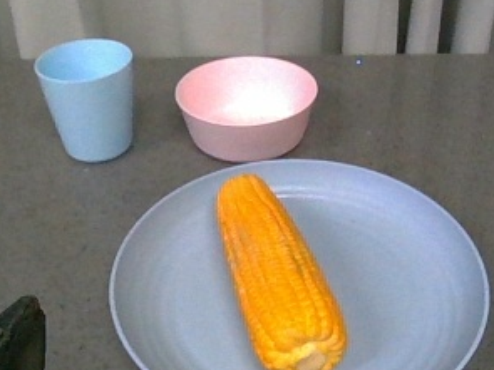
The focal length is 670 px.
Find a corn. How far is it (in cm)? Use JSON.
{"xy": [290, 312], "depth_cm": 35.2}
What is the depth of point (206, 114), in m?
0.602
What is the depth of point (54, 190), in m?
0.530
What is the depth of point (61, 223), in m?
0.494
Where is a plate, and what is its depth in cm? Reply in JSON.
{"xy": [402, 267], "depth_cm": 43.6}
